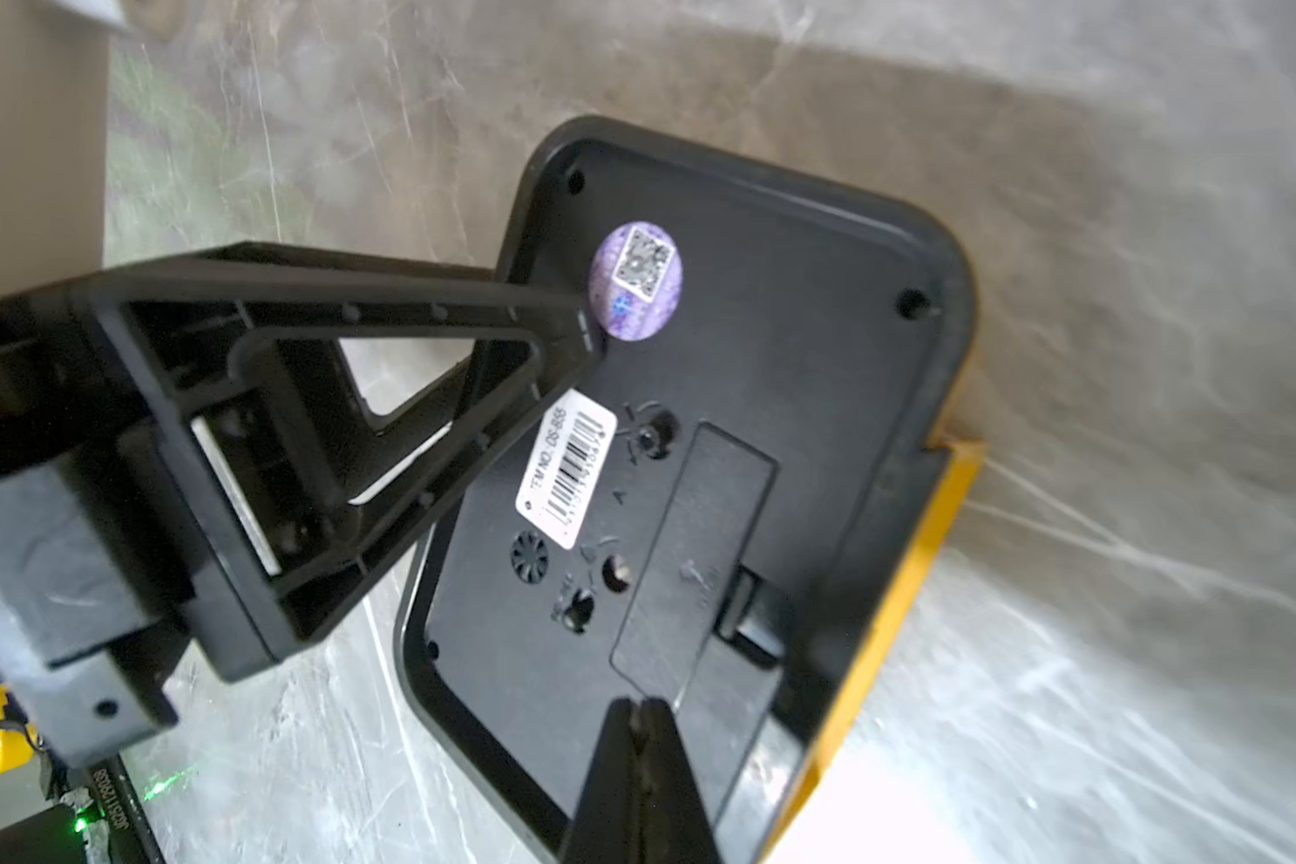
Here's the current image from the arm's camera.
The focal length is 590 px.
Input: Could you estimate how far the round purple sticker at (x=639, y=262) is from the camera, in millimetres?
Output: roughly 119 millimetres
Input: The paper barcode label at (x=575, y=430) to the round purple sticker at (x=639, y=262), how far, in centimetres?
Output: roughly 3.6 centimetres
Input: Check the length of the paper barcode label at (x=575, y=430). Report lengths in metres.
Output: roughly 0.030 metres
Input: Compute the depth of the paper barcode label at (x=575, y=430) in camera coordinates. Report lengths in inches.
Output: roughly 5.0 inches
